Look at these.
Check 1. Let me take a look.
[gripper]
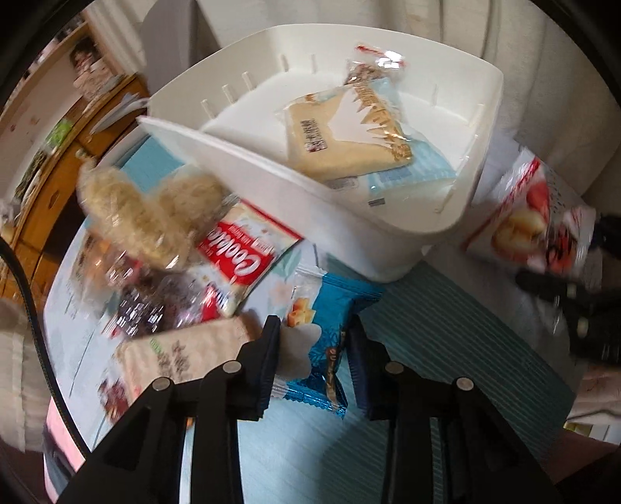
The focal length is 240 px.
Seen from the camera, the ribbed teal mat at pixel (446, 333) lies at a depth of 135 mm.
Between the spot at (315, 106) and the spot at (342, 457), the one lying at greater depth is the spot at (315, 106).
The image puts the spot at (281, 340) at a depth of 111 mm.
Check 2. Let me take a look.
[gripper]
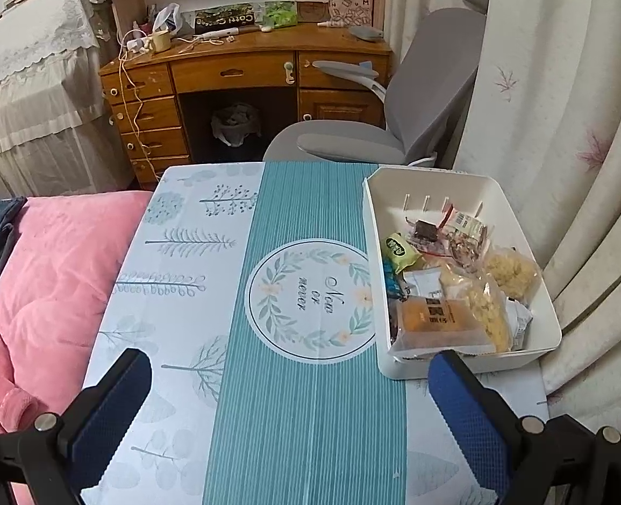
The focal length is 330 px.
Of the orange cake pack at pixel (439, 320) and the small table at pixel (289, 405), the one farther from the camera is the small table.
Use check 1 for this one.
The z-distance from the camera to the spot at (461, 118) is 194 mm.
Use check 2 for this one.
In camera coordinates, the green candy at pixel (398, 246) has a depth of 446 mm.
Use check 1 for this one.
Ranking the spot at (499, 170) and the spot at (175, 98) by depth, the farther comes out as the spot at (175, 98).
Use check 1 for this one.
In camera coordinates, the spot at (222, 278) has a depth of 161 mm.
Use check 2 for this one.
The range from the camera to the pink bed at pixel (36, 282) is 603 mm.
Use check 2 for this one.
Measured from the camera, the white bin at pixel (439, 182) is 520 mm away.
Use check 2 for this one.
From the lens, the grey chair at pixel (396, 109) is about 900 mm away.
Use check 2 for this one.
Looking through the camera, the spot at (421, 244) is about 498 mm away.
